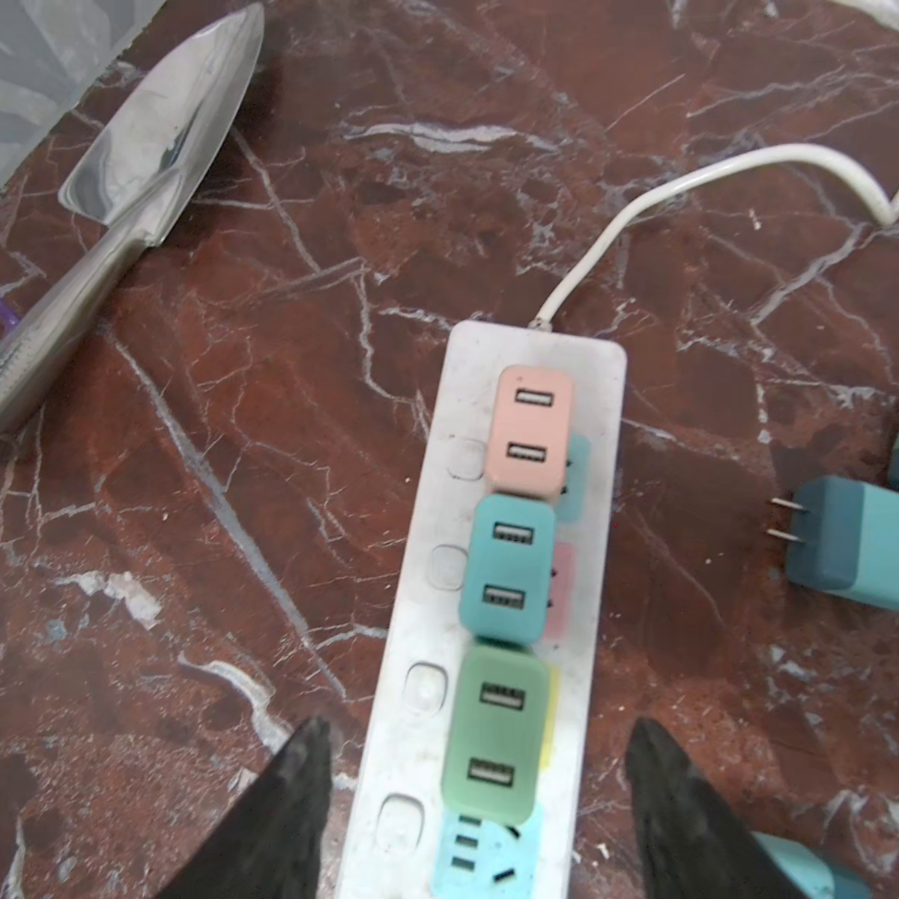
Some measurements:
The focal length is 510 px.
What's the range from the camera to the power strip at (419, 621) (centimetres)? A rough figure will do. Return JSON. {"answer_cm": 20}
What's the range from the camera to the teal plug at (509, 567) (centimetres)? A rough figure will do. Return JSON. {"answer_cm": 15}
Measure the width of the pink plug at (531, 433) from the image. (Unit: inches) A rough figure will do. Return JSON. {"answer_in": 1}
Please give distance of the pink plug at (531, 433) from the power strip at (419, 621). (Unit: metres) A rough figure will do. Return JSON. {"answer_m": 0.08}
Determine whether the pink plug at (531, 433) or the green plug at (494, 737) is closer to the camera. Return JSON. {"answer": "green plug"}
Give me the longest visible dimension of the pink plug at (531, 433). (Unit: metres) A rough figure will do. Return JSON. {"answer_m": 0.04}
